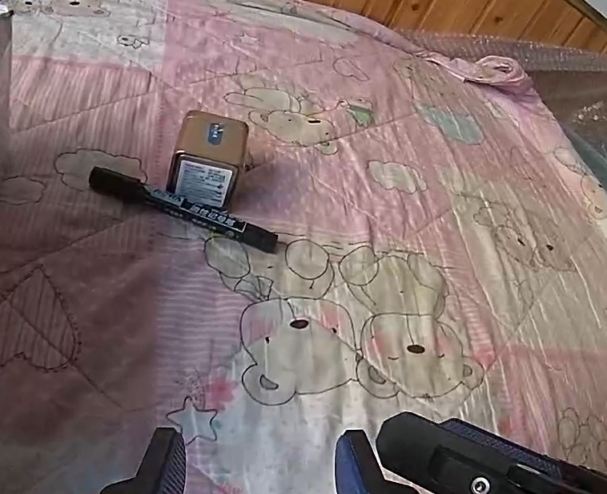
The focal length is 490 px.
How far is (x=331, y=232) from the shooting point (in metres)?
0.375

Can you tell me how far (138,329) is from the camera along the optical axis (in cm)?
26.1

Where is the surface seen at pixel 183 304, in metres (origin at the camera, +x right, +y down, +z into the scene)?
(-0.070, 0.033, 0.283)

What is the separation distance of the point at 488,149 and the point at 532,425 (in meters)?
0.374

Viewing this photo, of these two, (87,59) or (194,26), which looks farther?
(194,26)

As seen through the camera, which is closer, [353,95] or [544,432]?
[544,432]

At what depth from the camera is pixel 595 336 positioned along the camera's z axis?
444 mm

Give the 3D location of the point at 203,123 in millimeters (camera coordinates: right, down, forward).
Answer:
(-67, -85, 326)

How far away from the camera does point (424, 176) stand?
18.95 inches

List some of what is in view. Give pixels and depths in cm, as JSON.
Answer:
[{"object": "small brown box", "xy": [209, 159], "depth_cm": 30.9}, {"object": "pink quilt", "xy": [339, 107], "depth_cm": 49.9}, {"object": "black marker", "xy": [183, 208], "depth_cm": 31.9}]

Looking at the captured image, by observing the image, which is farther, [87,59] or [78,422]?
[87,59]

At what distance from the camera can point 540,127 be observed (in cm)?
70.3

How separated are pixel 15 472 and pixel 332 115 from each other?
0.411 metres

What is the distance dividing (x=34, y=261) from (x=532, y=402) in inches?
14.59

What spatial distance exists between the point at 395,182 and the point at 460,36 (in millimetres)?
412

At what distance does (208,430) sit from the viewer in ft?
0.785

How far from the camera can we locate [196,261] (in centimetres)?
30.7

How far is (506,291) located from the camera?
41.6 cm
